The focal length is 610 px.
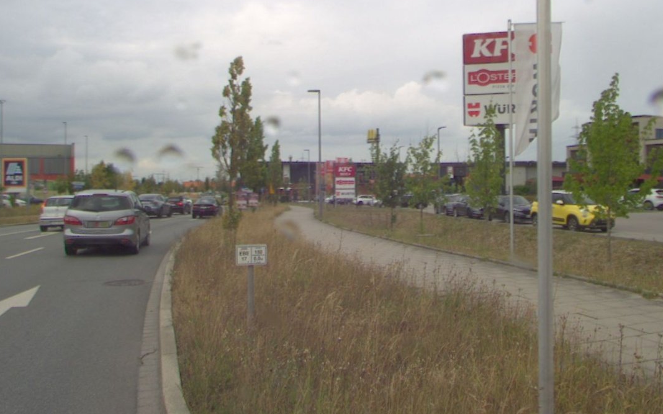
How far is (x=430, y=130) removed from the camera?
29.4m

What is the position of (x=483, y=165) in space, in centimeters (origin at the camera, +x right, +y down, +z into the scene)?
(547, -144, 2182)

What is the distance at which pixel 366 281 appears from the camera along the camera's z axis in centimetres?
820

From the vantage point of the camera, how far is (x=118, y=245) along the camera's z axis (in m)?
15.3

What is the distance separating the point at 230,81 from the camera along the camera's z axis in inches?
757

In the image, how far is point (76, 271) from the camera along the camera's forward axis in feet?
38.5

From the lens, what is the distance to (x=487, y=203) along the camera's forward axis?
2199 cm

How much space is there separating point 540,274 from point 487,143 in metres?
12.5

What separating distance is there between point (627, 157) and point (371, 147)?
94.8ft

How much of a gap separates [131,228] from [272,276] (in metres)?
7.18

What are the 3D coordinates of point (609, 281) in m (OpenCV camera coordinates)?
(3.86, 0.99, 8.51)

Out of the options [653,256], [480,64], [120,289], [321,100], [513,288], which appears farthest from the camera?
[480,64]

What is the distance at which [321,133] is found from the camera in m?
35.1

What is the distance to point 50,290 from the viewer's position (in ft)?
30.8

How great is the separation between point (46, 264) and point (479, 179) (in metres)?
14.5

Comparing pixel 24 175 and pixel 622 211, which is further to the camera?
pixel 24 175

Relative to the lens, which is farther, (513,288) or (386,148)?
(386,148)

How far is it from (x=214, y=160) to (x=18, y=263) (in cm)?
748

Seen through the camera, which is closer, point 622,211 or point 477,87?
point 622,211

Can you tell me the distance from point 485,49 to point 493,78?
3.48m

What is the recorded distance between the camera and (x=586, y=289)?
8370 millimetres

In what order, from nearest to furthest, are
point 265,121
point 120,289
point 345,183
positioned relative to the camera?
point 120,289, point 265,121, point 345,183

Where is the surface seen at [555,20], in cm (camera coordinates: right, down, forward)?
(94, -75, 252)
